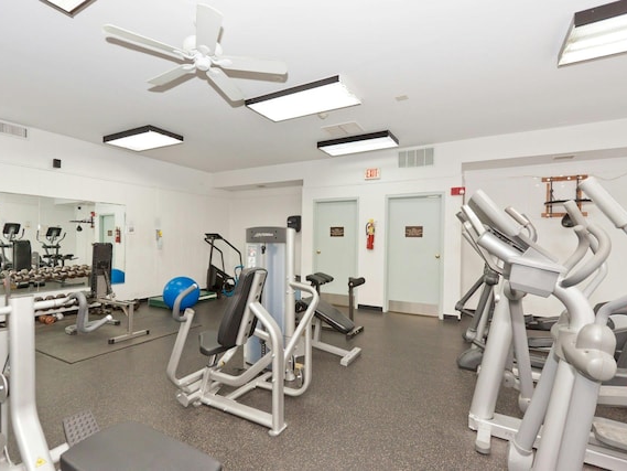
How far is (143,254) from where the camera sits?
20.3ft

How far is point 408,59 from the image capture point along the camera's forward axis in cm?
286

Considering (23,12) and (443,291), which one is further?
(443,291)

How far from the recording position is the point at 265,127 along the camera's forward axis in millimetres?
4577

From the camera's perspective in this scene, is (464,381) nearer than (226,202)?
Yes

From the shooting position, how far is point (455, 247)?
528cm

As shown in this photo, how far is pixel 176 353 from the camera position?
229 centimetres

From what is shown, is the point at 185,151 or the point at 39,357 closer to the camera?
the point at 39,357

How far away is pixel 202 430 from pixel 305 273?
4.50 metres

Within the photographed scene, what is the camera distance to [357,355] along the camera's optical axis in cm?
358

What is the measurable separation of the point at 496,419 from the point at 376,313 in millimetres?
3503

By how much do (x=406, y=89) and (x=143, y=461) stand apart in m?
3.67

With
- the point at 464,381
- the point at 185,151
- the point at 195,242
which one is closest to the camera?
the point at 464,381

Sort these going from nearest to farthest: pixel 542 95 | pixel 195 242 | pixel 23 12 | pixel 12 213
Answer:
1. pixel 23 12
2. pixel 542 95
3. pixel 12 213
4. pixel 195 242

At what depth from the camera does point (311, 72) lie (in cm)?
303

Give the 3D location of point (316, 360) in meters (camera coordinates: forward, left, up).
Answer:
(3.47, -0.03, -1.34)

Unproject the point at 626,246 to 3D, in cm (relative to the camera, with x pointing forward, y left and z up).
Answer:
(474, -445, -16)

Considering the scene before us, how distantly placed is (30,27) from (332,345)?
13.1 feet

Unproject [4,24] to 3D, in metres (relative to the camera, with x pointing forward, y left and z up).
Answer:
(2.32, 2.30, 1.57)

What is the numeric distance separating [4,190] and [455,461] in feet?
19.7

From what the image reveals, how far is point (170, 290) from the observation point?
5.26 m

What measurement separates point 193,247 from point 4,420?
6.03 m

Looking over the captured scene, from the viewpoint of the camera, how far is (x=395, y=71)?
3.06m
